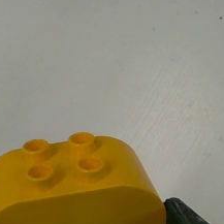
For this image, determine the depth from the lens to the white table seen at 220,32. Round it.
Estimated at 39 cm.
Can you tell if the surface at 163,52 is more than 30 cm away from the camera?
Yep
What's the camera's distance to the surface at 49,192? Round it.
12 cm, roughly.
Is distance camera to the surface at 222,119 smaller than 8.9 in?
Nope
